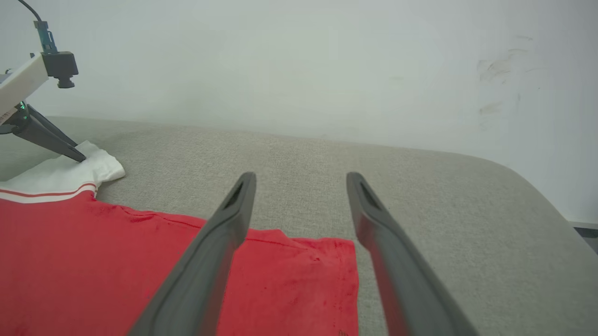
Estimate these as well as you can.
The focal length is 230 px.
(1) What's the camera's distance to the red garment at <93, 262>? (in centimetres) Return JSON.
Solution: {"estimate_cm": 19.6}
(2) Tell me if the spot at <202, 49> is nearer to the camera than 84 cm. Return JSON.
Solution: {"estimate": true}
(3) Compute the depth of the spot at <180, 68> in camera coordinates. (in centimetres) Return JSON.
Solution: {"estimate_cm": 53.6}
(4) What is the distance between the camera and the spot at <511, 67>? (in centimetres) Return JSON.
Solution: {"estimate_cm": 42.2}
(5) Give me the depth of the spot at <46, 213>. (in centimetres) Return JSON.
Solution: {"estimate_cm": 23.8}
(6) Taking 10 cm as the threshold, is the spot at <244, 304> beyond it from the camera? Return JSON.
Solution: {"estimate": true}
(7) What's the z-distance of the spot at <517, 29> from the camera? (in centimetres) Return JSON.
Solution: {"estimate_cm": 38.6}
